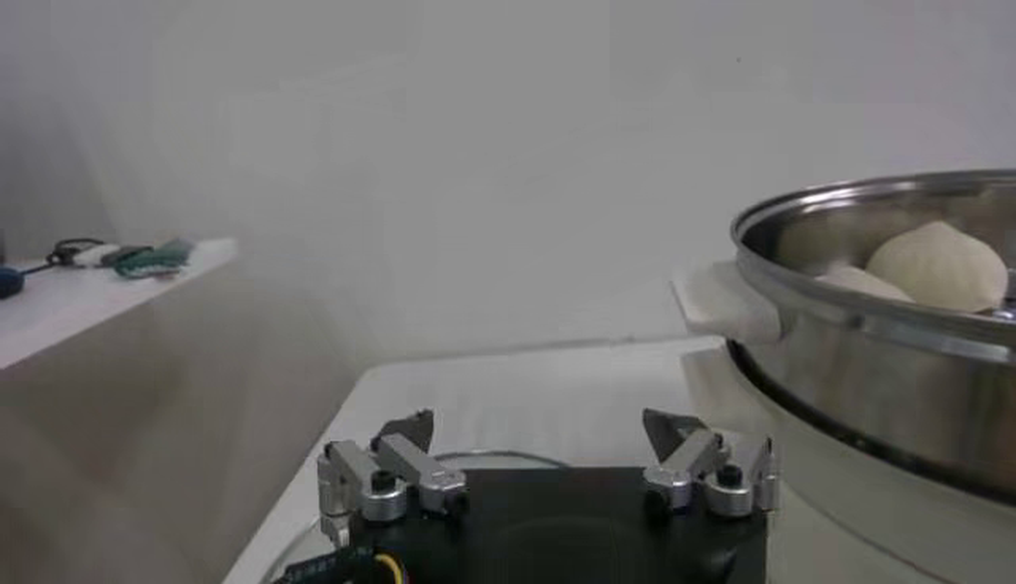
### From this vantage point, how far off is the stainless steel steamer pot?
about 203 millimetres

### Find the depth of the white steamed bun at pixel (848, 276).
about 292 millimetres

